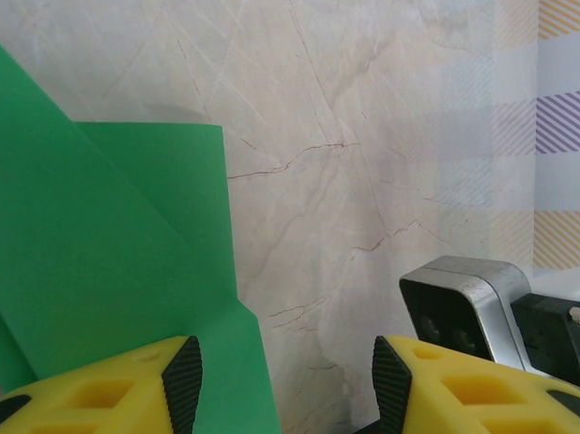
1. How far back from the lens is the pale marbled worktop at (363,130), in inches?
6.6
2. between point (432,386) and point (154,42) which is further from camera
point (154,42)
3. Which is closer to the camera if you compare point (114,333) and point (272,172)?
point (114,333)
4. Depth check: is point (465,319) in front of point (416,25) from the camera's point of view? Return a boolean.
true
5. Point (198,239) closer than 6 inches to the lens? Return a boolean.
true
